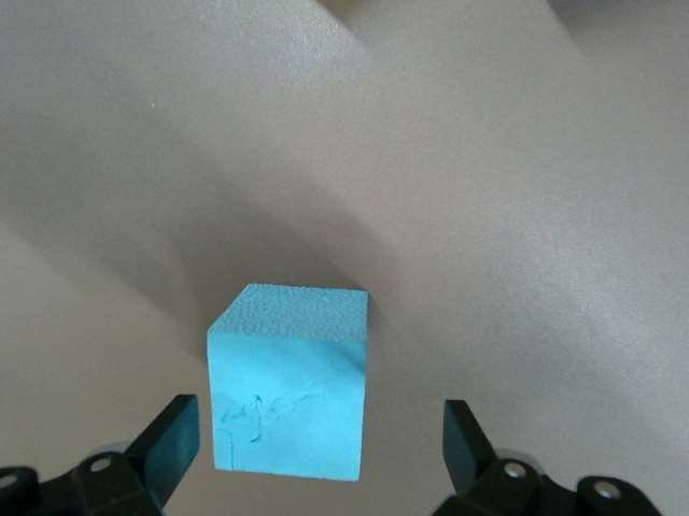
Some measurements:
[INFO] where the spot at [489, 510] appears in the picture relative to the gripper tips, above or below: below
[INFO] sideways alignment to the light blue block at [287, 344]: 11 millimetres to the left
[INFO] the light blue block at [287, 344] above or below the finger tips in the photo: above
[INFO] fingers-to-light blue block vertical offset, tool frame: 34 millimetres up
